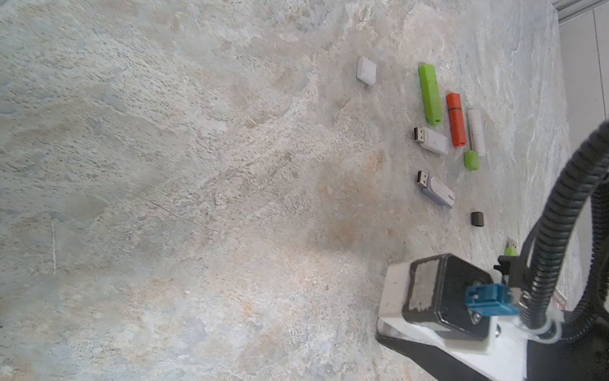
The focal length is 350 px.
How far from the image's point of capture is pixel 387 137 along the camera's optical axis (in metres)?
0.318

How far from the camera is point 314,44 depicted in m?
0.275

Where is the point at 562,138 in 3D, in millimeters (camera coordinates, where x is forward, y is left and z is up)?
(627, -453, 83)

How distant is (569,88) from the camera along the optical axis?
70.3 centimetres

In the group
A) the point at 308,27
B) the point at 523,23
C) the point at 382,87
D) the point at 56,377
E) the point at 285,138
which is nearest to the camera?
the point at 56,377

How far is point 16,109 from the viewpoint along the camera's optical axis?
15.2cm

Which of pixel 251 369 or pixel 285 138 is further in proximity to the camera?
pixel 285 138

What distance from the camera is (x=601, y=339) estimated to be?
0.182 meters

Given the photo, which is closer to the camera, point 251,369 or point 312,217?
point 251,369

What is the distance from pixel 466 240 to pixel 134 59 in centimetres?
35.4

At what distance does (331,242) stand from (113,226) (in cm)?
14.6

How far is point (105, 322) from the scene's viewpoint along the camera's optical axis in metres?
0.161

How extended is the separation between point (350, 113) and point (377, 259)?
11.5 cm

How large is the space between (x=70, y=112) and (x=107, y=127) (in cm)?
1.7

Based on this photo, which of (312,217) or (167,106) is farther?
(312,217)

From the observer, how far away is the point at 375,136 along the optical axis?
30.8cm

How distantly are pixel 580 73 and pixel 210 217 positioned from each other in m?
0.797

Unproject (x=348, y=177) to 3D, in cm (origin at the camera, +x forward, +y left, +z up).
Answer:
(28.0, -3.4, 0.9)

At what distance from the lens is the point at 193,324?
186mm

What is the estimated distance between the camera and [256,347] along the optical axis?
208 mm

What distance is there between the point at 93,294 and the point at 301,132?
16.0 cm

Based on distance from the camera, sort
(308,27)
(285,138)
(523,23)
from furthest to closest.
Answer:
(523,23), (308,27), (285,138)

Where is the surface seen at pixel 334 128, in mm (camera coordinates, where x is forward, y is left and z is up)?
(276, -23, 44)
